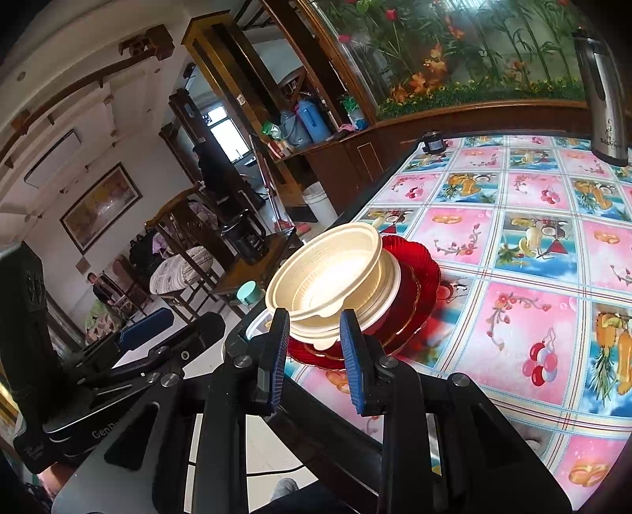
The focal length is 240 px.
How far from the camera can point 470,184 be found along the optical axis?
15.58 inches

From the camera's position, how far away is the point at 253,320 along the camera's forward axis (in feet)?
1.31

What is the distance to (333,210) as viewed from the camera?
209.1 cm

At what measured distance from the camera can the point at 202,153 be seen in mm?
3213

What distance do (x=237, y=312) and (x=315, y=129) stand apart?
1384 mm

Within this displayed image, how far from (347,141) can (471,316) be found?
1522 millimetres

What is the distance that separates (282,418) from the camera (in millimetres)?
234

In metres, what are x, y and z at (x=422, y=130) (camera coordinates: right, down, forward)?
(0.654, -0.770, 1.207)

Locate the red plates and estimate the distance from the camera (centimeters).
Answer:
[419,284], 24.9 centimeters

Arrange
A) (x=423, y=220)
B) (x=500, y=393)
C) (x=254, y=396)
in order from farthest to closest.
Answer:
(x=423, y=220)
(x=500, y=393)
(x=254, y=396)

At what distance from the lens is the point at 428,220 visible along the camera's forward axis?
0.39 m

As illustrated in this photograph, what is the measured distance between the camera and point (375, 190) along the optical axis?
0.57 metres

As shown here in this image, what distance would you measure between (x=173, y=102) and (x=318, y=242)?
4110 mm

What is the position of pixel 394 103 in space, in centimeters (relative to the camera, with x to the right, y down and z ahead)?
(50.5, -97.7, 124.5)

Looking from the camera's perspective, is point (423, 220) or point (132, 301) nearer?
point (423, 220)

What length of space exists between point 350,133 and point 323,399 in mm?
1621

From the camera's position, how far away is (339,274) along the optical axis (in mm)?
305

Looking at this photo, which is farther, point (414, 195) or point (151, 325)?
point (414, 195)
